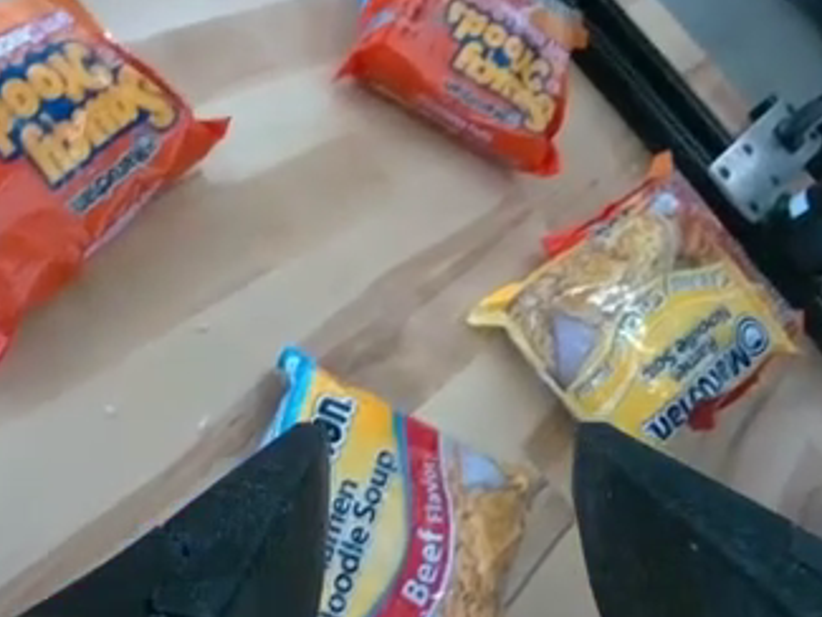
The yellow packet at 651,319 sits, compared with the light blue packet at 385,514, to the right in the photo.
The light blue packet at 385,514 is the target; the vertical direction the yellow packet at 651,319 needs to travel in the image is down.
